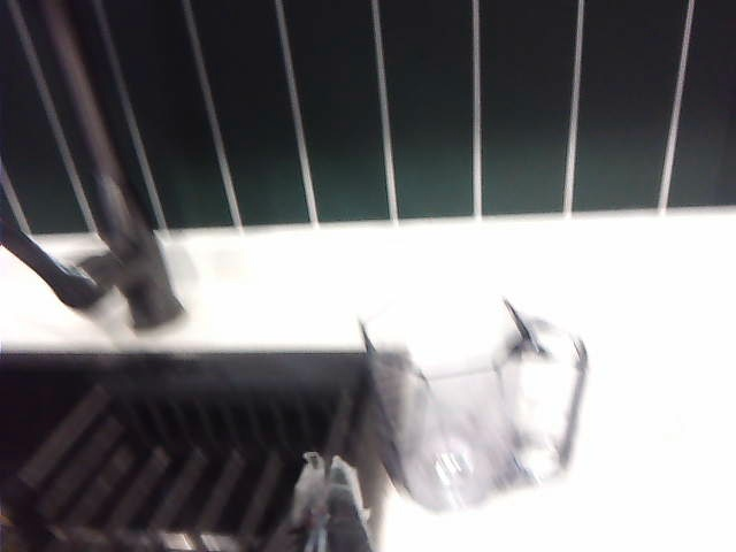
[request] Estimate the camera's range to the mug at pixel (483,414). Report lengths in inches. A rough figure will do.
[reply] 13 in
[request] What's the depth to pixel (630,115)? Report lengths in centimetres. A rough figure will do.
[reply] 42 cm
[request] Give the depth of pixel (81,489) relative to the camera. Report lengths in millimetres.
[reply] 369 mm
